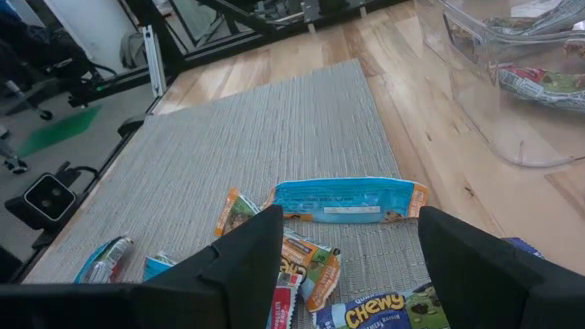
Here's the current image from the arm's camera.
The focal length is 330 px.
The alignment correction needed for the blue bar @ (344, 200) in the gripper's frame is 0.008 m to the right and 0.065 m down.
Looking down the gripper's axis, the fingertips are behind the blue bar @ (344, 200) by 0.136 m.
